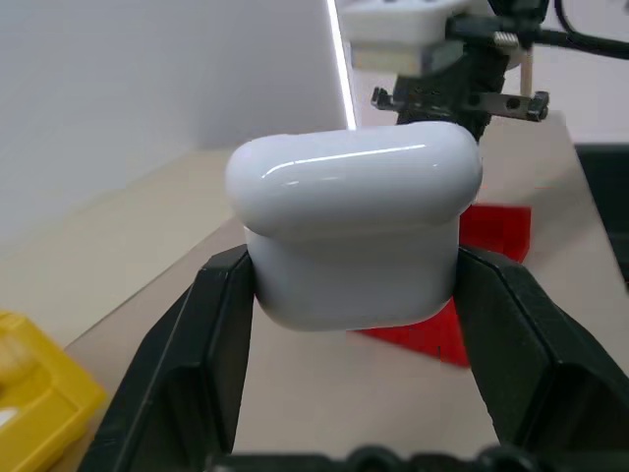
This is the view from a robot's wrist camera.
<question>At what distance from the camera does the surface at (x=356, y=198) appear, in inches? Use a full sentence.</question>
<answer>Relative to the camera, the surface at (x=356, y=198) sits at a depth of 3 inches.</answer>
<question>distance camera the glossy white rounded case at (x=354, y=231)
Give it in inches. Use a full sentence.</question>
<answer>The glossy white rounded case at (x=354, y=231) is at a depth of 3 inches.</answer>
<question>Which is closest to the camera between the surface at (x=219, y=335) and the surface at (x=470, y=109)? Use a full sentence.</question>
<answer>In this photo, of the surface at (x=219, y=335) and the surface at (x=470, y=109), the one closer to the camera is the surface at (x=219, y=335).</answer>
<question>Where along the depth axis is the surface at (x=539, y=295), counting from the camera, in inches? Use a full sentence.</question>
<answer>Measured from the camera, the surface at (x=539, y=295) is 3 inches away.</answer>
